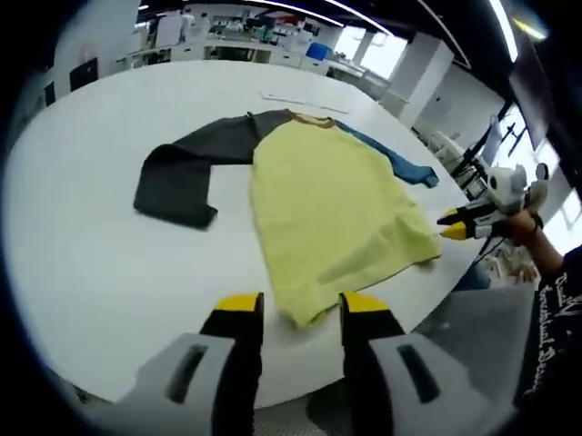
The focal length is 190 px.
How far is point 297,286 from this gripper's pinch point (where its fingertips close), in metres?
0.064

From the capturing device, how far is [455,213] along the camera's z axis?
0.274m

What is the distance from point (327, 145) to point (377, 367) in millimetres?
377

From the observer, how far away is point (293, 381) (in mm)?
126

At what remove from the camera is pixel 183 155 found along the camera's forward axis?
0.736 ft

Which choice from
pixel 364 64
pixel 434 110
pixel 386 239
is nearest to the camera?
pixel 386 239

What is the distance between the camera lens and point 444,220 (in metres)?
0.288

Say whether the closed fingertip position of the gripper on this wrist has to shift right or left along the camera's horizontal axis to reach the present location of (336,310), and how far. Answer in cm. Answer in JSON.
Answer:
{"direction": "right", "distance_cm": 4.1}

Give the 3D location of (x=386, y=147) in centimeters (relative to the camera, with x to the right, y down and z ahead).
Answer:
(25.4, -19.7, 49.2)

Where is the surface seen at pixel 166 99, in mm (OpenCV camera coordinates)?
(-330, -292, 332)

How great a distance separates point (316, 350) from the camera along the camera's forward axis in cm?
15.1

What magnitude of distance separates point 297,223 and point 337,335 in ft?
0.446

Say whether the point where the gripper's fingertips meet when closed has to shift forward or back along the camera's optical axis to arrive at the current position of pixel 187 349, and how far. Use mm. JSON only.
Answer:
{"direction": "back", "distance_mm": 71}

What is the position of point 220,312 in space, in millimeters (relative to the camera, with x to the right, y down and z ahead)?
(-42, 52, 88)

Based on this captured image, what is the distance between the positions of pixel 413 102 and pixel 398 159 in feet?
13.726

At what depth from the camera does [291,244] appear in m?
0.212

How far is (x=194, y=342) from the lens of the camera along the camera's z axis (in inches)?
2.27

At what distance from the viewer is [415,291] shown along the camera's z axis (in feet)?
0.734

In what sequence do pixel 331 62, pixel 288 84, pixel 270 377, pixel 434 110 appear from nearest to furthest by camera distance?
pixel 270 377
pixel 288 84
pixel 331 62
pixel 434 110

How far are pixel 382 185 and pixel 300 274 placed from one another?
9.89 inches

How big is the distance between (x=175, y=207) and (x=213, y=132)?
16.4cm

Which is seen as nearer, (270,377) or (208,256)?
(270,377)

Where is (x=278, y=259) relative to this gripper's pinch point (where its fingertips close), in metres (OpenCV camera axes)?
(-0.019, -0.005, 0.073)

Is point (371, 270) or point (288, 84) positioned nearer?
point (371, 270)

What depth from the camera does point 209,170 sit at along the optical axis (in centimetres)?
23.7

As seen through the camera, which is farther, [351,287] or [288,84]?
[288,84]

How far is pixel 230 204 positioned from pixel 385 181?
0.298 m
